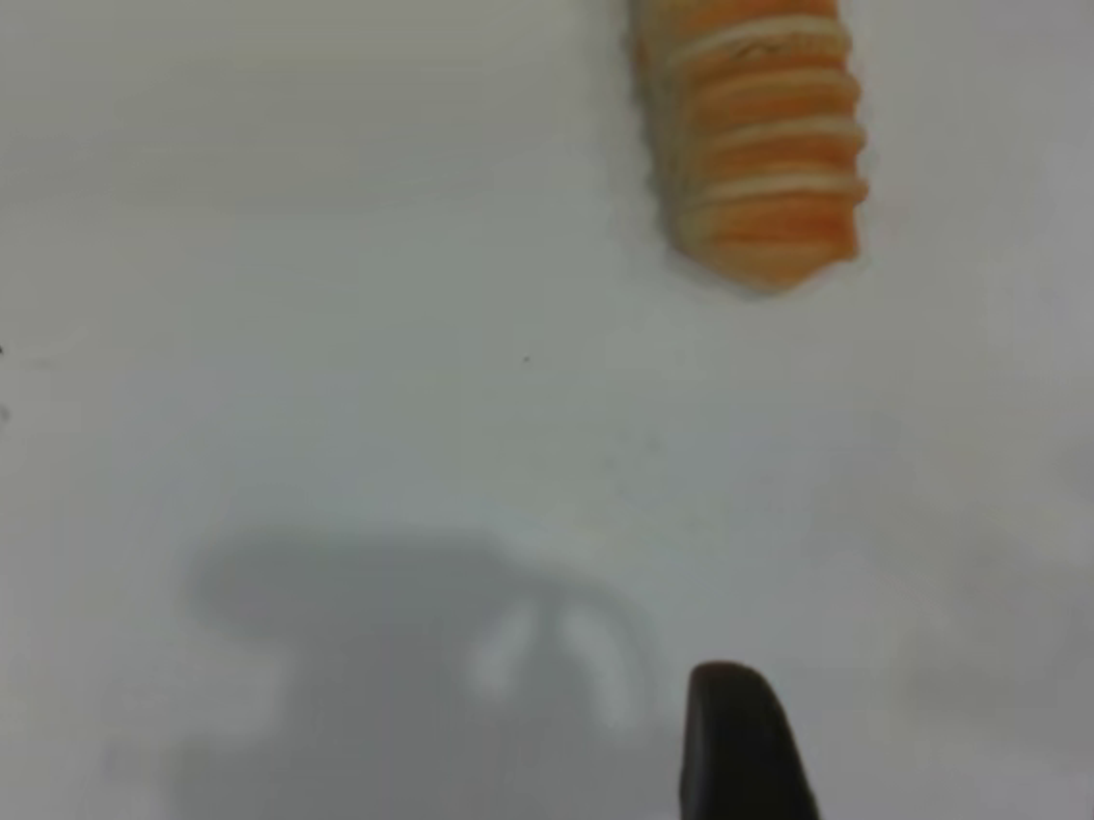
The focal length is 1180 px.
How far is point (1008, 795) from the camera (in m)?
0.39
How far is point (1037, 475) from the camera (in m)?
0.40
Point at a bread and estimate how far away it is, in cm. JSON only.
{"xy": [753, 137], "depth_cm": 35.6}
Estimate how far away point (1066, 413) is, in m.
0.40
